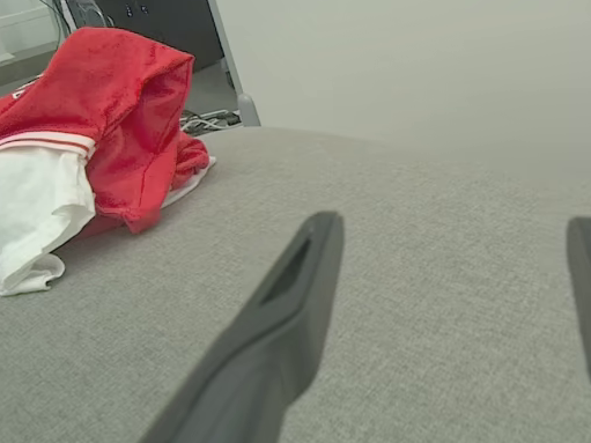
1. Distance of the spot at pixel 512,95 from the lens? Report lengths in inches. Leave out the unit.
26.9
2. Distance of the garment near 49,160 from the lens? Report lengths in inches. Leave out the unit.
16.8
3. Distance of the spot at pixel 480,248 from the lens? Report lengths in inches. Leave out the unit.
12.3
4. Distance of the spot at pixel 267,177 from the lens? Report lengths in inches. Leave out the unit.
19.2
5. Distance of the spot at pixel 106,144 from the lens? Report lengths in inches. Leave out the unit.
17.9
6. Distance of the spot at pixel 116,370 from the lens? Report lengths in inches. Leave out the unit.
12.3
